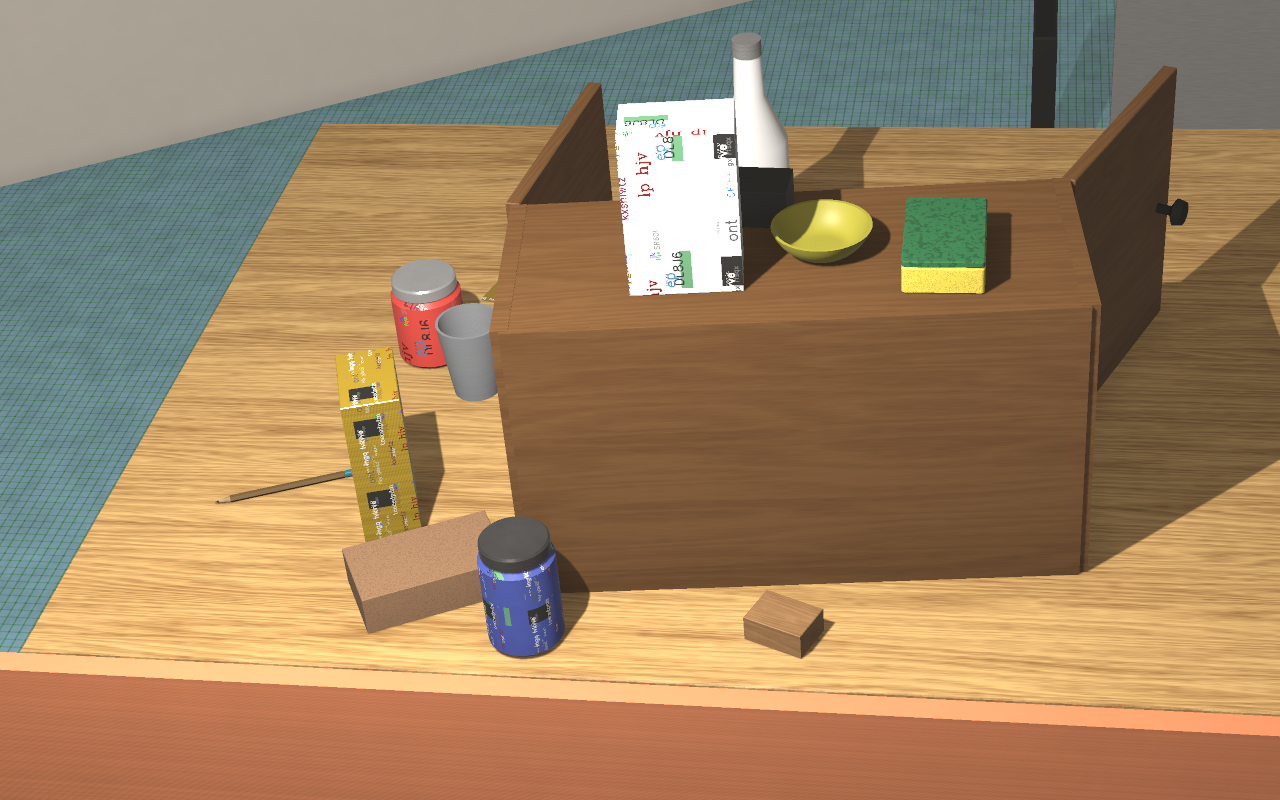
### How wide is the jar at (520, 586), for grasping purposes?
0.07m

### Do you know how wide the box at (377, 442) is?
0.05m

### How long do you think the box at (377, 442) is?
0.18m

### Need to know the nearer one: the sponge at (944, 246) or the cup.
the sponge

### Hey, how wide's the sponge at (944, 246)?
0.07m

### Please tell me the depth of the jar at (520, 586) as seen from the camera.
1.88m

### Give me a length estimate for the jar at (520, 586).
0.12m

